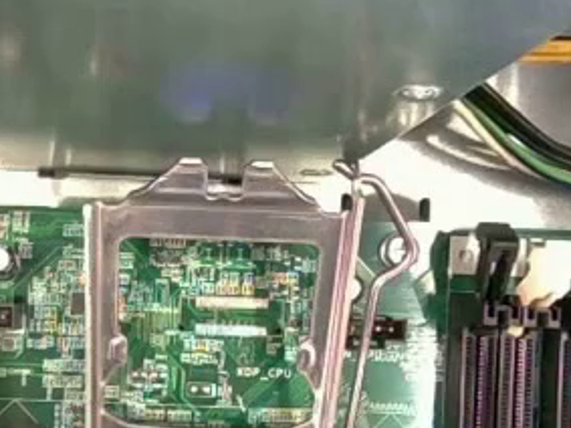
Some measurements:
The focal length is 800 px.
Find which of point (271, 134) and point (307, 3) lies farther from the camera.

Point (271, 134)

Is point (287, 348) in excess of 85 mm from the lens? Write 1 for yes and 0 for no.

1

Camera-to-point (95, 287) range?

139 mm

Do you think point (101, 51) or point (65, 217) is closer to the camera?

Point (101, 51)

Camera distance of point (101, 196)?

170 mm

